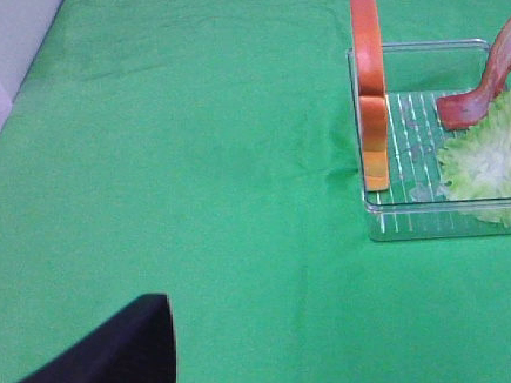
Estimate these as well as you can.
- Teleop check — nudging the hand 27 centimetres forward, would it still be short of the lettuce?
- Yep.
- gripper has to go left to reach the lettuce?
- Nope.
